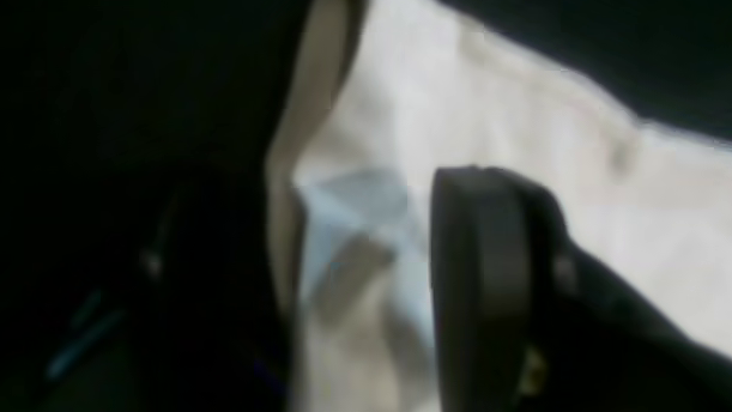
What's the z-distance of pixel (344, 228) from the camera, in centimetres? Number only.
11.5
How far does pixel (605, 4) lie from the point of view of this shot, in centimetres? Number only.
14.7
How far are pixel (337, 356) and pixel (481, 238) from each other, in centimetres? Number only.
4.2
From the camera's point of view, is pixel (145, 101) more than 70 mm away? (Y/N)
Y
